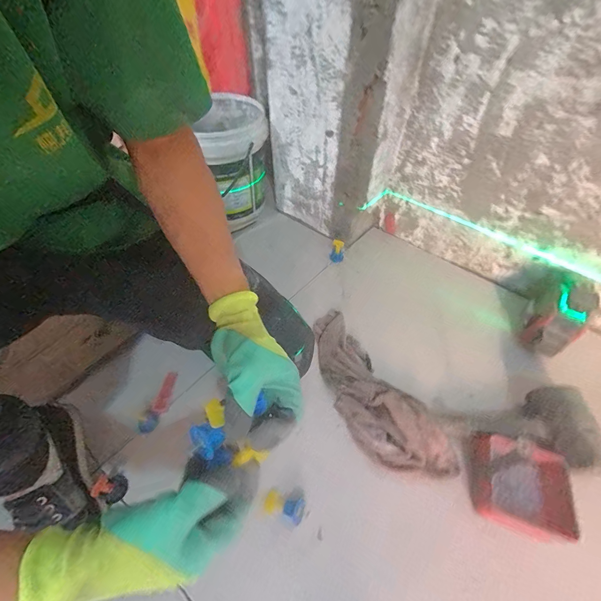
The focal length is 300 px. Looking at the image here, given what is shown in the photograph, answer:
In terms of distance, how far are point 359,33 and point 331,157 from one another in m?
0.209

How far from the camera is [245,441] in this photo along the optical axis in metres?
0.300

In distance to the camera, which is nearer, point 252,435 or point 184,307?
point 252,435

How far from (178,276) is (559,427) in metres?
0.586

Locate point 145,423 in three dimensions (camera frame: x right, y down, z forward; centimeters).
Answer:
(-24.7, 19.6, 47.9)

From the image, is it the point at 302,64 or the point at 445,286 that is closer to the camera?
the point at 302,64

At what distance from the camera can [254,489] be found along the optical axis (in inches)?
11.61

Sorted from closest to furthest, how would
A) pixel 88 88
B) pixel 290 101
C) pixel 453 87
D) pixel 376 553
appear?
pixel 88 88 < pixel 376 553 < pixel 453 87 < pixel 290 101

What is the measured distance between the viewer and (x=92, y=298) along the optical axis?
1.266ft

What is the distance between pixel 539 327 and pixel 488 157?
0.327 m

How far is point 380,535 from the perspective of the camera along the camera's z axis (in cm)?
40.3

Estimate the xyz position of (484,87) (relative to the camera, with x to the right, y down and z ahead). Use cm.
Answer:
(31.0, -36.0, 50.7)

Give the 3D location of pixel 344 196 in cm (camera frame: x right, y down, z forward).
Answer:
(10.1, -23.6, 68.2)

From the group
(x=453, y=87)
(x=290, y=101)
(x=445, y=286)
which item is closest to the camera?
(x=453, y=87)

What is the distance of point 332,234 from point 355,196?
132mm

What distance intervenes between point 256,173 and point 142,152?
0.458 m

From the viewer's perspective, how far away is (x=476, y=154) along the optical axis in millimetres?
573

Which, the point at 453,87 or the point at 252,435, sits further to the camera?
the point at 453,87

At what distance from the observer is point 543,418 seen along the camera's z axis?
45.7 cm

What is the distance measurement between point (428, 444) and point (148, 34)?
558 millimetres

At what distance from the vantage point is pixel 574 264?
560 millimetres

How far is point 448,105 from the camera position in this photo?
553 mm

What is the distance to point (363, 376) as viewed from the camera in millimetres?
519
